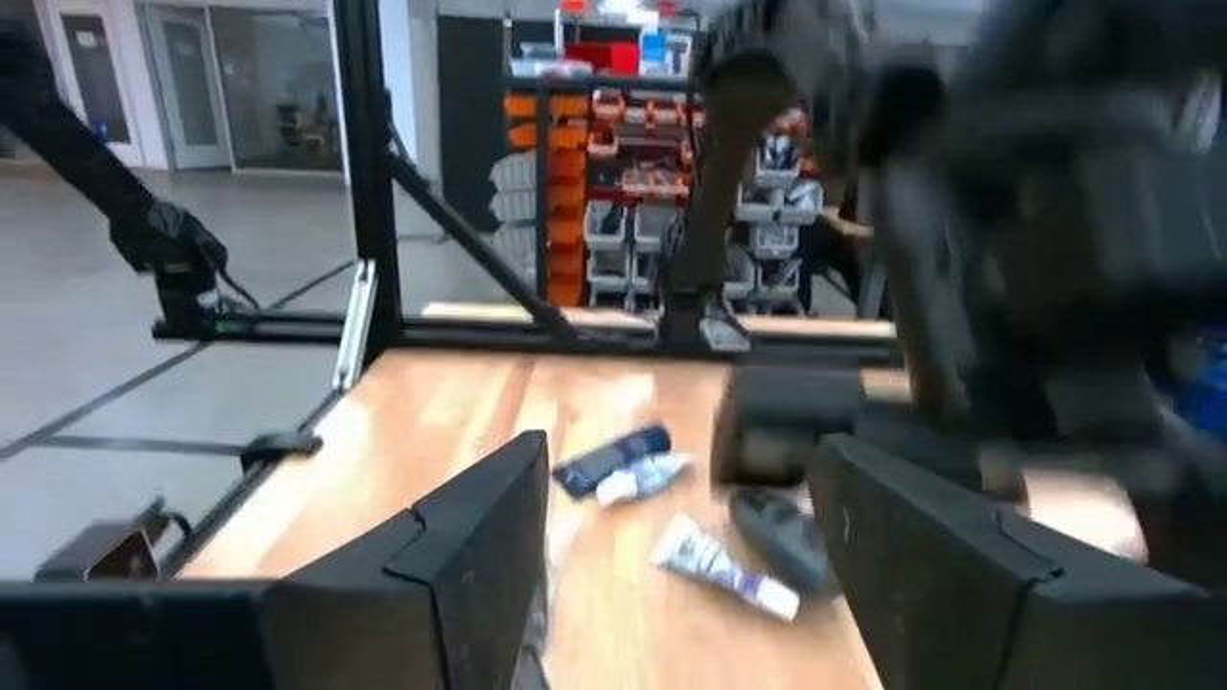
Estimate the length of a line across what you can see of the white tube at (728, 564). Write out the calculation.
Physical span ≈ 9.4 cm
Edge pixels: (662, 536), (794, 593)
Apparent span = sqrt((794 - 662)^2 + (593 - 536)^2) = 144 px
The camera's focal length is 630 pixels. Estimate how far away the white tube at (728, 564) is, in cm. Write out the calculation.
Depth = focal length * physical span / apparent span = 630 * 9.4 / 144 = 41.1 cm
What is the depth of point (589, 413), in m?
0.614
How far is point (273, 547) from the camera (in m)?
0.416
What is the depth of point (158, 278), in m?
0.708
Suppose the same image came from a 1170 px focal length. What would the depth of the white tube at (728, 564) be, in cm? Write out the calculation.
Depth = focal length * physical span / apparent span = 1170 * 9.4 / 144 = 76.4 cm
